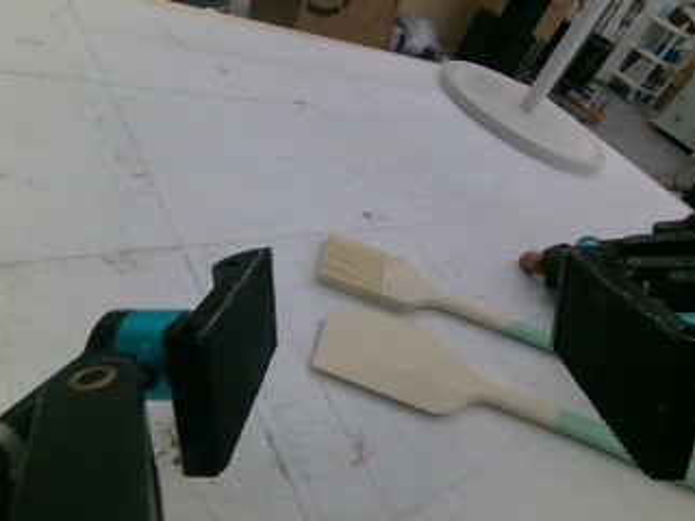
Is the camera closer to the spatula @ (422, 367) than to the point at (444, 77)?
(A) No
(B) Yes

(B)

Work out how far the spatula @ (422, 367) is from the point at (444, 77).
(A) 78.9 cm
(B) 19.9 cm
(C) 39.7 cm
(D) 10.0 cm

(C)

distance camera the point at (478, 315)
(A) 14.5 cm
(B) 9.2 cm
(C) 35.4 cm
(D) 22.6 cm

(D)

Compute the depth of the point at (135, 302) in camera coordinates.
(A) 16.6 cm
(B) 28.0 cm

(A)

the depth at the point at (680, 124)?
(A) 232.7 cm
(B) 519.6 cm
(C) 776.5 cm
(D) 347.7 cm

(D)

